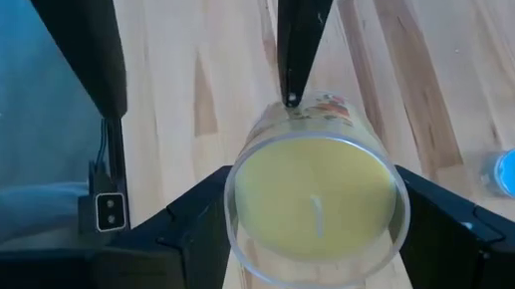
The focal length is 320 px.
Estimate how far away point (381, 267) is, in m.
0.092
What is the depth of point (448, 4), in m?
0.388
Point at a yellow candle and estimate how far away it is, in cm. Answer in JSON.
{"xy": [316, 186], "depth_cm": 8.9}
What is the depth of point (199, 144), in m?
0.412
